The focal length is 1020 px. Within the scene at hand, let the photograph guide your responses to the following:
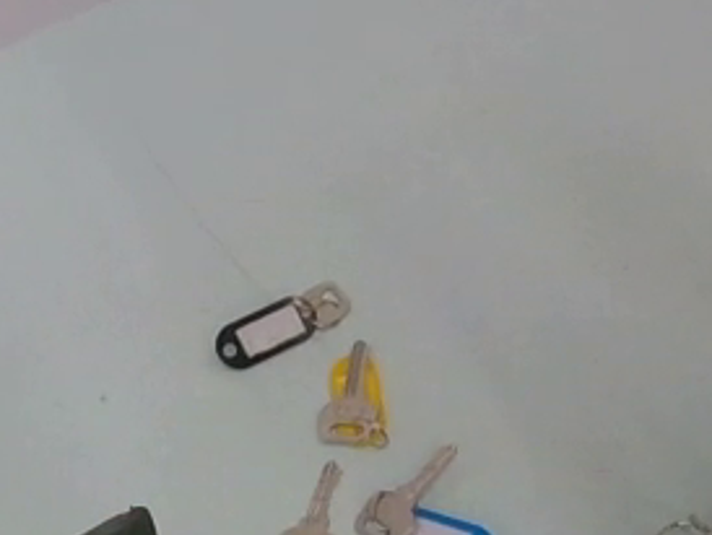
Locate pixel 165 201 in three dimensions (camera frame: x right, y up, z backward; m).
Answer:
(-0.099, 0.033, -0.554)

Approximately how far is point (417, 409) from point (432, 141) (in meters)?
0.163

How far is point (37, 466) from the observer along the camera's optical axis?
463mm

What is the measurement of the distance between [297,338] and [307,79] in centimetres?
18.0

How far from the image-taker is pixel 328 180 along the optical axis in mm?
542

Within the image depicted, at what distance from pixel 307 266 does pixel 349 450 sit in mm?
108

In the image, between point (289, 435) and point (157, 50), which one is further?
point (157, 50)

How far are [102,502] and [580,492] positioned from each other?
207 mm

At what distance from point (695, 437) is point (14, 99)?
1.418 feet

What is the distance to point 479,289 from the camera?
480mm

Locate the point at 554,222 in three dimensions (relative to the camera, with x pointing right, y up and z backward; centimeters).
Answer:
(9.8, 2.2, -49.8)

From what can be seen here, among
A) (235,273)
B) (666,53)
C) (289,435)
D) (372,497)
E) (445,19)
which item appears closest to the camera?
(372,497)

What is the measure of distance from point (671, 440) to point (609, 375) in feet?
0.136

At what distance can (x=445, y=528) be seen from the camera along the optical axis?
1.307 ft

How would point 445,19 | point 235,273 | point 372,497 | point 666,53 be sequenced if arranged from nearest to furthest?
point 372,497 < point 235,273 < point 666,53 < point 445,19

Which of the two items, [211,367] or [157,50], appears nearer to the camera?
[211,367]

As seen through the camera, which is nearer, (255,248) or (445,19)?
(255,248)

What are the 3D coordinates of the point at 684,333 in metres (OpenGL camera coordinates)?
(0.147, -0.029, -0.444)

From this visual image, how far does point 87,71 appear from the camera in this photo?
0.628 m

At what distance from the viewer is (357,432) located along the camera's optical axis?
43.9cm

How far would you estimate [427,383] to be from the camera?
0.452 metres

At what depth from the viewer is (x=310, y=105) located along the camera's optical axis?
0.579 metres

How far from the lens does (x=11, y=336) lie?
0.514 metres
